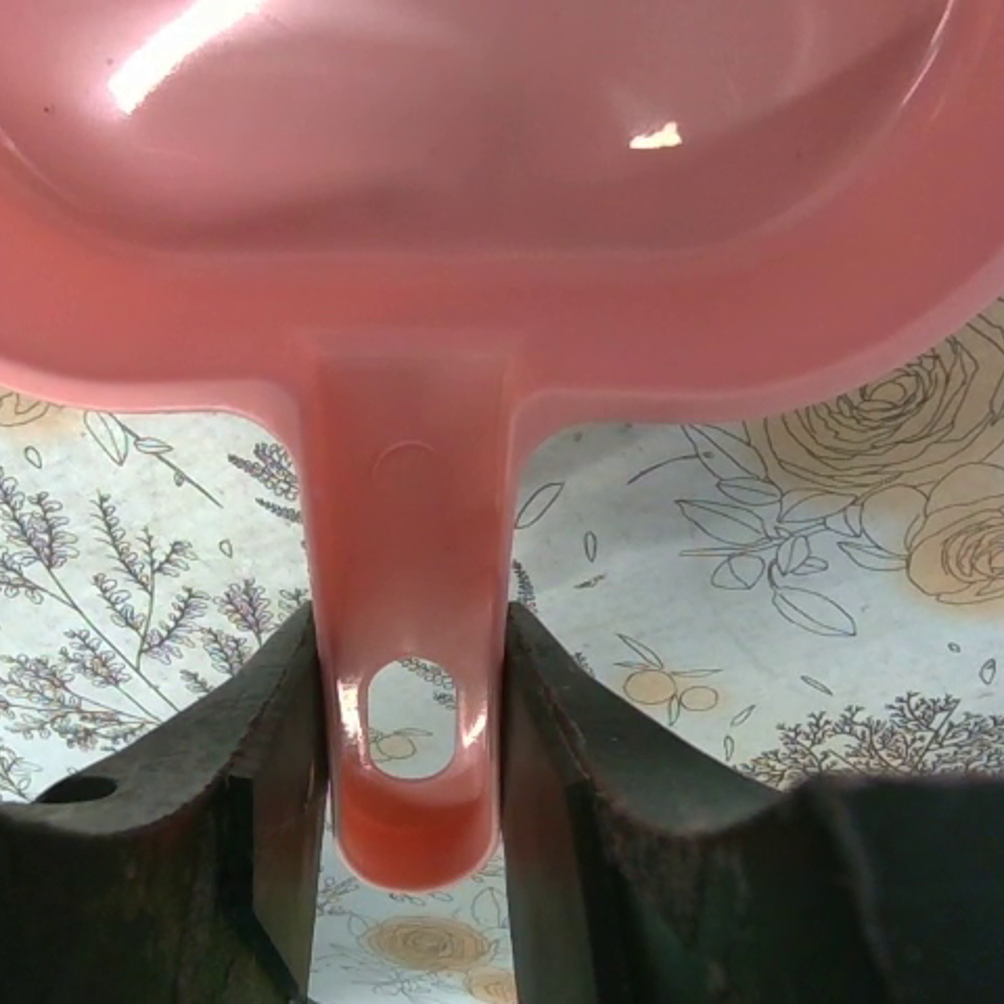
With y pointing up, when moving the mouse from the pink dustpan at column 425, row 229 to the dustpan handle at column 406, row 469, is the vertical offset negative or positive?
Negative
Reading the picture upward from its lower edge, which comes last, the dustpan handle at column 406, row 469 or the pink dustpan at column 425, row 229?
The pink dustpan
